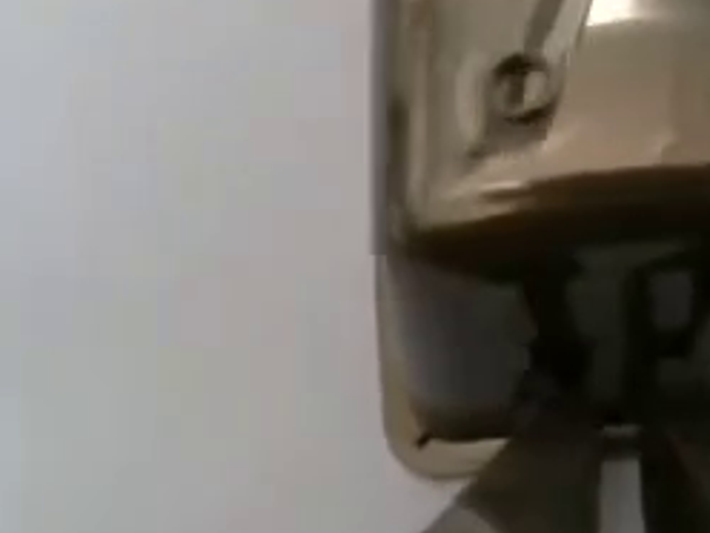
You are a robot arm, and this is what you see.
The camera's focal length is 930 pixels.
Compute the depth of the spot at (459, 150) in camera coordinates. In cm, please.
Maybe 7.6 centimeters.
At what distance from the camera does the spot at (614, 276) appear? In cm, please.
Somewhere near 7.7 centimeters.
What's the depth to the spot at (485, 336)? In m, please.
Looks like 0.089 meters.
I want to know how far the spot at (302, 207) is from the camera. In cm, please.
13.6 centimeters or so.
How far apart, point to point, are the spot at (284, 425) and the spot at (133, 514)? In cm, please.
Roughly 2.3 centimeters in a straight line.
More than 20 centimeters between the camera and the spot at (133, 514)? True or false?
false
